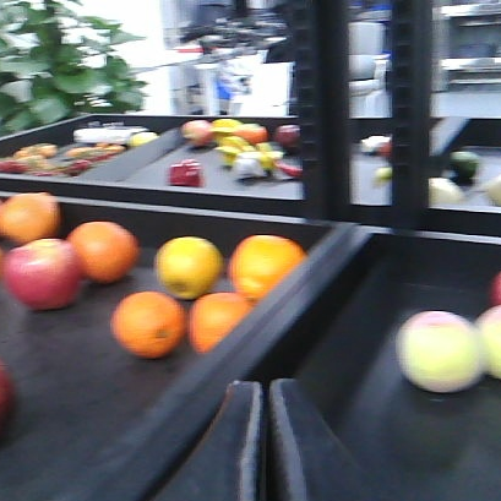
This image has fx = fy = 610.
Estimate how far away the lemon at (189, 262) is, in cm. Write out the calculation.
Real size ≈ 8.5 cm
Endpoints: (165, 287), (210, 242)
Apparent size = sqrt((210 - 165)^2 + (287 - 242)^2) = 64 px
Distance = focal length * real size / apparent size = 610 * 8.5 / 64 = 81.0 cm
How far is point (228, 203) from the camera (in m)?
1.038
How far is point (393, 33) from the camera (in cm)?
74.4
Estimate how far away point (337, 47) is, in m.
0.823
